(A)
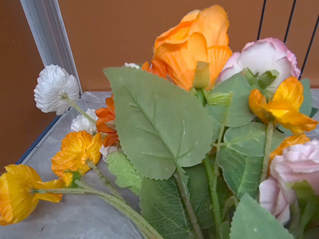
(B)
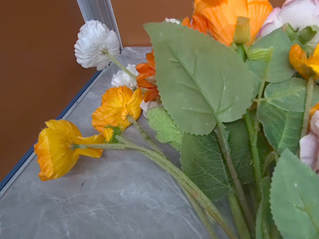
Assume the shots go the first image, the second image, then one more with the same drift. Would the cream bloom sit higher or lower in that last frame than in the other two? Higher
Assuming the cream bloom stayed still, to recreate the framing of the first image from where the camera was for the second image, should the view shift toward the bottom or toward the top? Toward the top
